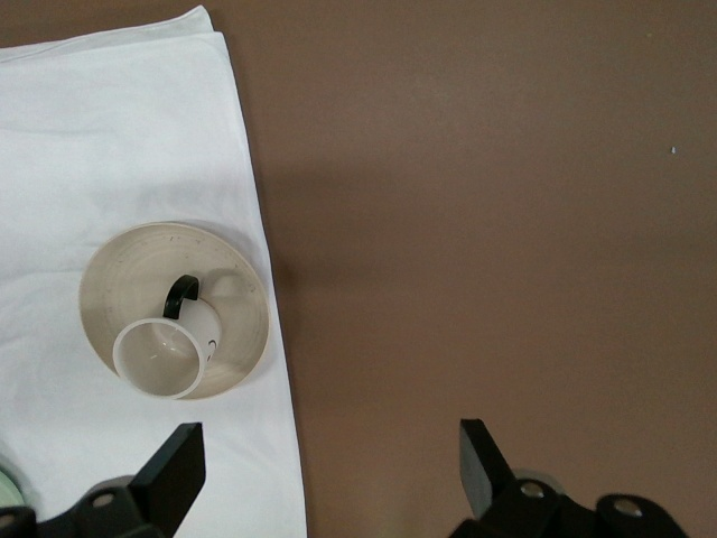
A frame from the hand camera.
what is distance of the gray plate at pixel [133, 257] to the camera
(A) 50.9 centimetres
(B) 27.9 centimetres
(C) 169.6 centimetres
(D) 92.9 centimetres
(A) 50.9 centimetres
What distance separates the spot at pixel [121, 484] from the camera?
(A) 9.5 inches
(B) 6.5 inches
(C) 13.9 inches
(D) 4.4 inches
(D) 4.4 inches
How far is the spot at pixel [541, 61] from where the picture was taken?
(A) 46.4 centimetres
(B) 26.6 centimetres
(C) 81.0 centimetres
(A) 46.4 centimetres
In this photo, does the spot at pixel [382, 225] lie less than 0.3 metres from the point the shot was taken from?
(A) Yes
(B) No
(B) No
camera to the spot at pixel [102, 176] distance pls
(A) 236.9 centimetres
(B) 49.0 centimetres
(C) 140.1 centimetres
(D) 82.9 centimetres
(B) 49.0 centimetres
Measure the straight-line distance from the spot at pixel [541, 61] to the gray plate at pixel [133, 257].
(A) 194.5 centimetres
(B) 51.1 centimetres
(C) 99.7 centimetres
(B) 51.1 centimetres
